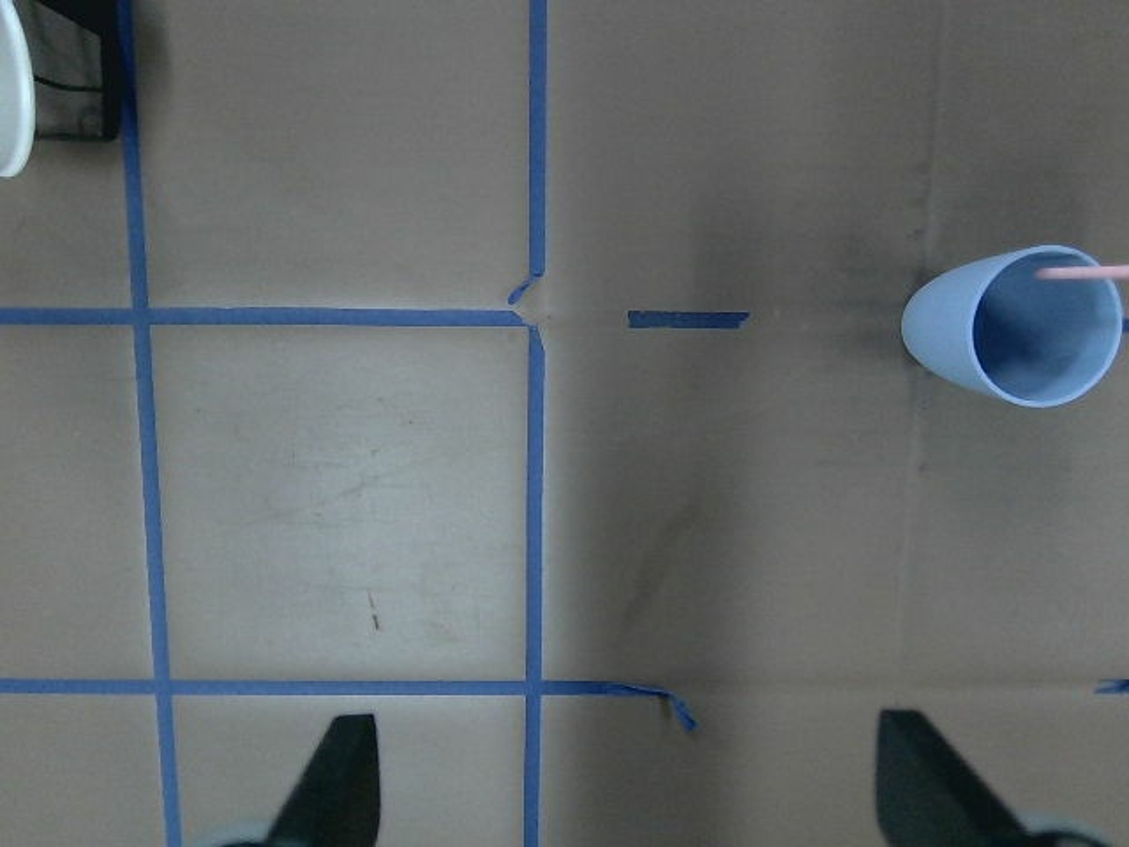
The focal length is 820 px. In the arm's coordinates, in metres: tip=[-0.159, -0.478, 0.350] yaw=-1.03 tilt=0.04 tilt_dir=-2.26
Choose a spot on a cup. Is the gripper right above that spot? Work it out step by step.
Cup: pixel (1013, 336)
Going straight down, the gripper lands at: (582, 439)
Error right in the image ≈ 0.251 m
Error up in the image ≈ 0.064 m
Image right, in the arm's axes = (cos(yaw), sin(yaw)) = (cos(-1.03), sin(-1.03)) = (0.515, -0.857)
Image up, in the arm's axes = (-sin(yaw), cos(yaw)) = (0.857, 0.515)
Move = error right * image right + error up * image up = 0.251 * (0.515, -0.857) + 0.064 * (0.857, 0.515) = (0.184, -0.182) m
New position = tip + move = (-0.159, -0.478) + (0.184, -0.182) = (0.025, -0.660) m
Length of the move = sqrt(0.184^2 + (-0.182)^2) = 0.259 m
Lined up (within 0.02 m)? 0.259 >= 0.02, so no
